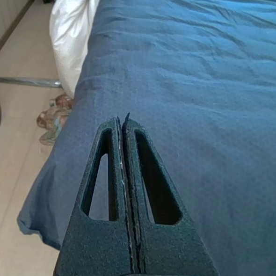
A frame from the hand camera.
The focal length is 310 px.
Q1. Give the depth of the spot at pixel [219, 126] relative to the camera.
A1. 15.4 inches, roughly.

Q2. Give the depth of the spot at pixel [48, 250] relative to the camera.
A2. 31.7 inches, roughly.

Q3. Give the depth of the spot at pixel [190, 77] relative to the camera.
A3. 17.9 inches, roughly.

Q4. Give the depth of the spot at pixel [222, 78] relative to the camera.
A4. 18.3 inches, roughly.

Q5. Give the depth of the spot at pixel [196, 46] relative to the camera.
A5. 20.4 inches, roughly.

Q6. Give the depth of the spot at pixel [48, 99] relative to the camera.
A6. 48.5 inches, roughly.

